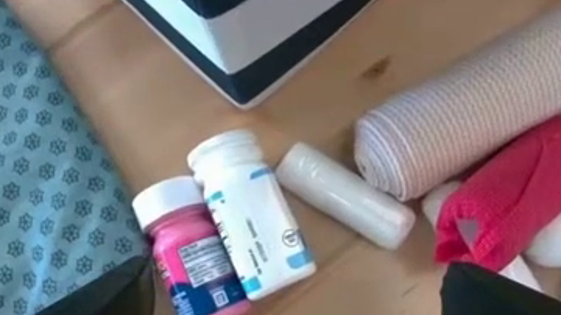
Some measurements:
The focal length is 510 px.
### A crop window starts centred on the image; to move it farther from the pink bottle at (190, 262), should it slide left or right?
right

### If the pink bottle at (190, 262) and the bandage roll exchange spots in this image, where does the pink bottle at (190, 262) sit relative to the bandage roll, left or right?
right

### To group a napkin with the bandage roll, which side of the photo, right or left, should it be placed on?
right

